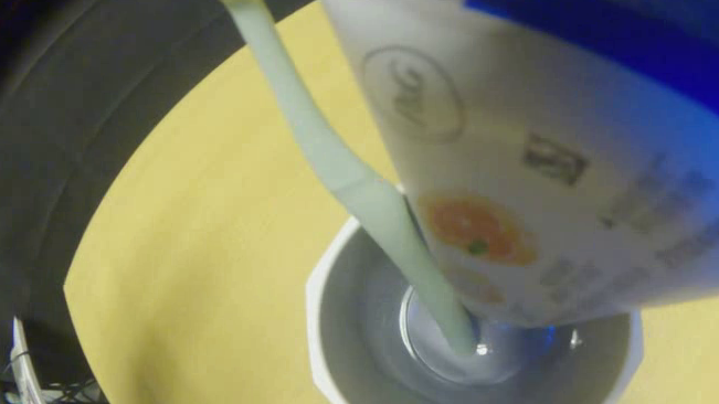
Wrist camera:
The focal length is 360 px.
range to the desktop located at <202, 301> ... 285 mm
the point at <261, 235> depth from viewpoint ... 282 mm
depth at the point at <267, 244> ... 276 mm
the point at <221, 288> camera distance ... 281 mm
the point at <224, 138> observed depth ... 358 mm
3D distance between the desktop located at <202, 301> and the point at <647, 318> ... 349 mm
